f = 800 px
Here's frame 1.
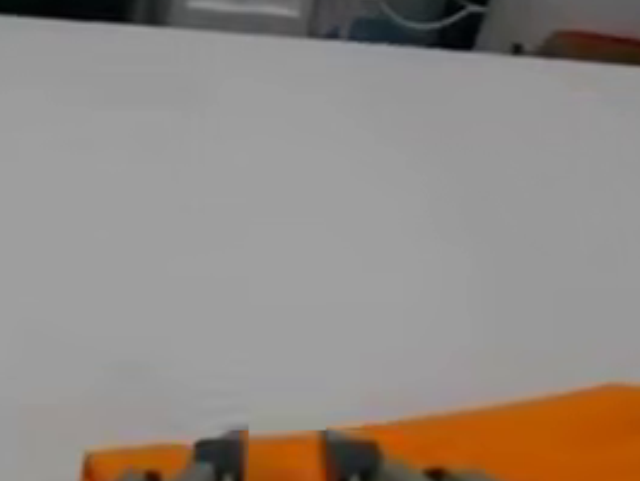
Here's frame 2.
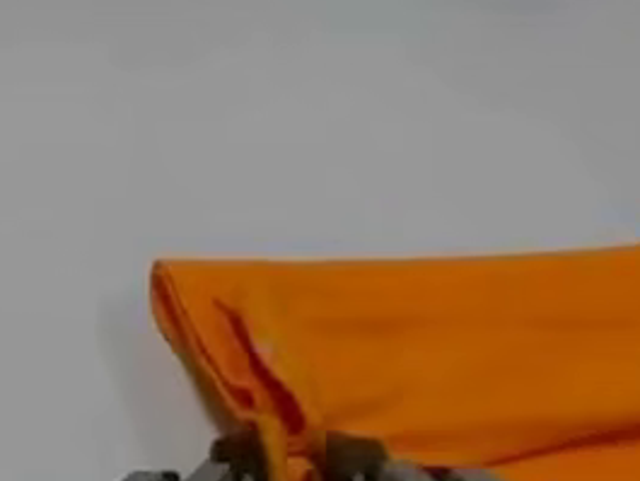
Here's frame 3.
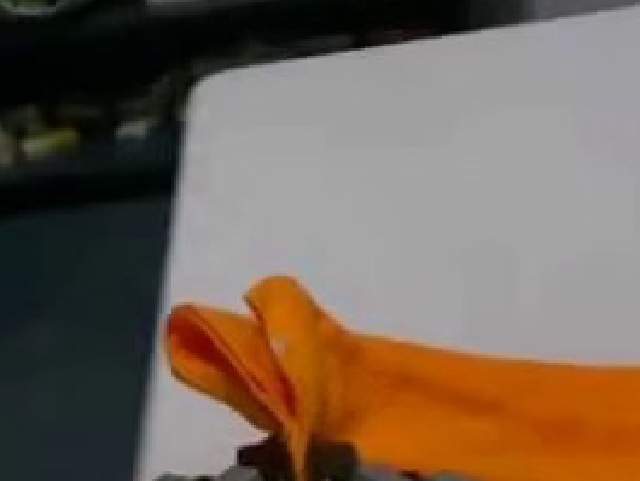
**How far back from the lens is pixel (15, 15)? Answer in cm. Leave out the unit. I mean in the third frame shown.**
166.0

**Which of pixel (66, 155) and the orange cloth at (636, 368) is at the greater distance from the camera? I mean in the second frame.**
pixel (66, 155)

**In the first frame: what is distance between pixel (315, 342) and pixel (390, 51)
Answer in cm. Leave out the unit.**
37.7

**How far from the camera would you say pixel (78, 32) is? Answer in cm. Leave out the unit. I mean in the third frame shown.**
167.6

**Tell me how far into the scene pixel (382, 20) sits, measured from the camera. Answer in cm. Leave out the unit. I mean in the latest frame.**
195.7

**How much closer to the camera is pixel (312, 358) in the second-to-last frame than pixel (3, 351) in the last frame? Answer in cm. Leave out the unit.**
134.5

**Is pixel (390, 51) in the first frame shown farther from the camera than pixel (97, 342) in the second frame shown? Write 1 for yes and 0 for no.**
1

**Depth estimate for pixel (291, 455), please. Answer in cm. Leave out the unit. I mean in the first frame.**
29.8

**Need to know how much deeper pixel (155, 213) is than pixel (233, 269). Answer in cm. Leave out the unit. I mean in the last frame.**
148.2

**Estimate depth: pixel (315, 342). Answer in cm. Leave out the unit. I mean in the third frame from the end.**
37.0

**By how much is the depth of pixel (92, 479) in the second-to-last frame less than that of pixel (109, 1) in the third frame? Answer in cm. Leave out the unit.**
156.0

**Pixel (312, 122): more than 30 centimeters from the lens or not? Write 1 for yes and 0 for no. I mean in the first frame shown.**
1

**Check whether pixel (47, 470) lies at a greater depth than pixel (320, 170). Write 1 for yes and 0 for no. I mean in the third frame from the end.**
0

